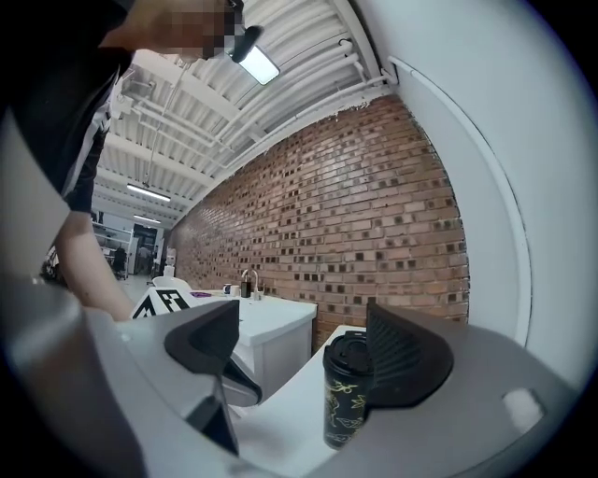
[request] Who's closer to the camera, point (426, 241) or point (173, 194)?
[reply] point (426, 241)
[request] Give the depth of the tap @ (255, 291) relative to the camera. (in centimeters)
[reply] 104.2 cm
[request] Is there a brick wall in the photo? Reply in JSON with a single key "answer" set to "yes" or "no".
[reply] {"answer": "yes"}
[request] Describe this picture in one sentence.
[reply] A wide-angle view past a gripper's dark-tipped jaws shows a black patterned cup with a lid on a white surface, with a sink, a brick wall and a person leaning in from the left.
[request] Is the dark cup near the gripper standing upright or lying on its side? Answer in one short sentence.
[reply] The cup is standing upright.
